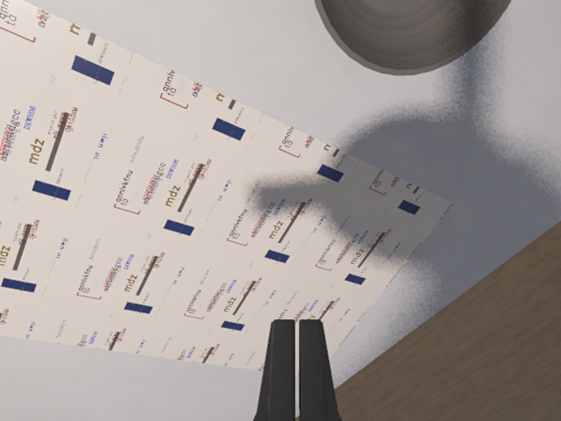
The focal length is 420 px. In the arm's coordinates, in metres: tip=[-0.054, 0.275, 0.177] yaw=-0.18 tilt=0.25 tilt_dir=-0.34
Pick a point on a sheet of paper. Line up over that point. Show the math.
Sheet of paper: pixel (153, 209)
Going straight down, the gripper lands at: (232, 137)
Gap right in the picture ~ -0.052 m
Gap up in the picture ~ -0.041 m
Picture right, in the arm's axes = (cos(yaw), sin(yaw)) = (cos(-0.18), sin(-0.18)) = (0.984, -0.179)
Picture up, in the arm's axes = (-sin(yaw), cos(yaw)) = (0.179, 0.984)
Move = gap right * picture right + gap up * picture up = -0.052 * (0.984, -0.179) + (-0.041) * (0.179, 0.984) = (-0.059, -0.031) m
Target = tip + move = (-0.054, 0.275) + (-0.059, -0.031) = (-0.113, 0.244) m
Length of the move = sqrt((-0.059)**2 + (-0.031)**2) = 0.067 m
Lined up already (within 0.02 m)? 0.067 >= 0.02, so no
